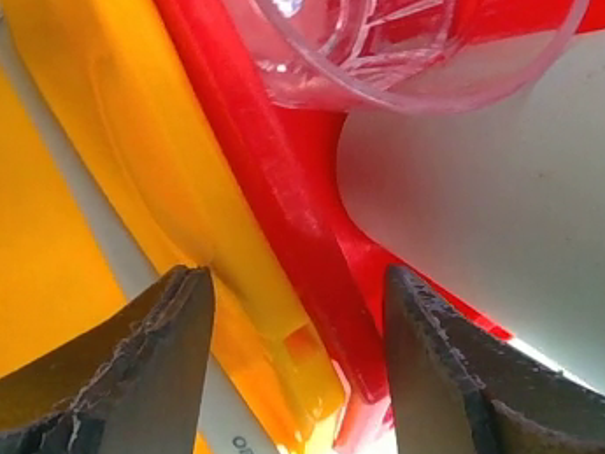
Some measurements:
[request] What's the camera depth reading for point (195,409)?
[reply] About 137mm
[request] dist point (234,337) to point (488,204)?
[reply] About 64mm
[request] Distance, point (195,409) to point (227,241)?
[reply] About 34mm
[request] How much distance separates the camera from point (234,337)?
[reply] About 160mm
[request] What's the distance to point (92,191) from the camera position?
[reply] About 165mm
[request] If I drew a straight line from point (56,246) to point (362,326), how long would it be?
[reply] About 87mm
